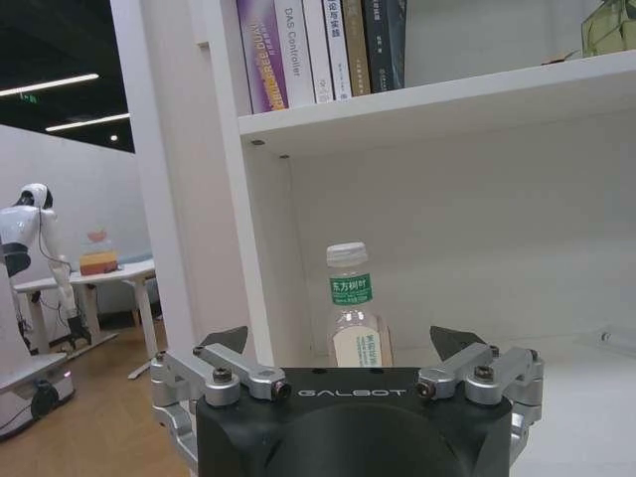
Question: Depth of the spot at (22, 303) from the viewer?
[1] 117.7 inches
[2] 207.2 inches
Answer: 1

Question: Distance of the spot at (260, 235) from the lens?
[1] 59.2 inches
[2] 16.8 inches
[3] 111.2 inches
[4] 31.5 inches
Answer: 2

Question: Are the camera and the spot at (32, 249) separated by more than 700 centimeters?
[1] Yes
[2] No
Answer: 2

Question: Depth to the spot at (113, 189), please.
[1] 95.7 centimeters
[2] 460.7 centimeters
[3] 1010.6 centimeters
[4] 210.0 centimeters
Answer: 2

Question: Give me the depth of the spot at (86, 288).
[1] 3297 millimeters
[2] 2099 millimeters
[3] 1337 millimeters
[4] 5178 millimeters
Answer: 1

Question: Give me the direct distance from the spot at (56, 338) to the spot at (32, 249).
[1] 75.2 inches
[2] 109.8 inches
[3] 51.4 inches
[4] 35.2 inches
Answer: 4

